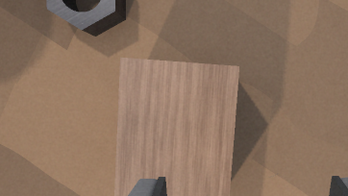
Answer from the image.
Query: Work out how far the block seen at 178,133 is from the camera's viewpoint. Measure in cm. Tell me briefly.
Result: The block seen at 178,133 is at a depth of 14.8 centimetres.
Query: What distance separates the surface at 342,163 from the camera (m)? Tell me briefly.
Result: The surface at 342,163 lies at roughly 0.182 metres from the camera.
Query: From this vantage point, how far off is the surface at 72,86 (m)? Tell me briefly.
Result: The surface at 72,86 lies at roughly 0.206 metres from the camera.
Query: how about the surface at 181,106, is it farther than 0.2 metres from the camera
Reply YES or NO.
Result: NO
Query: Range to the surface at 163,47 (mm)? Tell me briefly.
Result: From where the picture was taken, the surface at 163,47 is about 198 millimetres away.
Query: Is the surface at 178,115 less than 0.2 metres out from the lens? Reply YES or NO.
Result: YES
